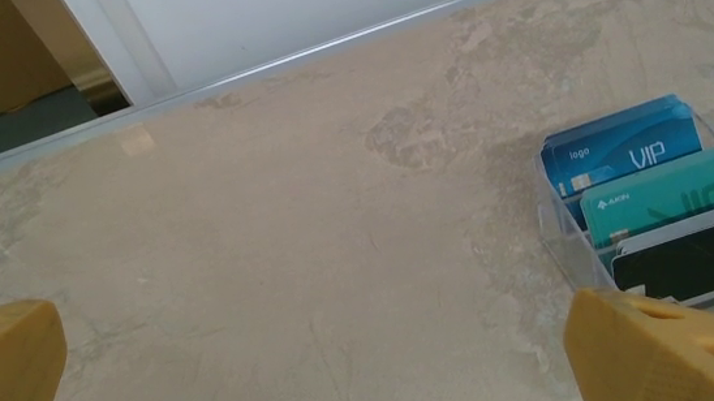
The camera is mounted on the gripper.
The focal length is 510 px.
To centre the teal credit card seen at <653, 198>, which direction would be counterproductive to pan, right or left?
Left

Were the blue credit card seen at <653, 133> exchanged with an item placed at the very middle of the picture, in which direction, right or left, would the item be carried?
Right

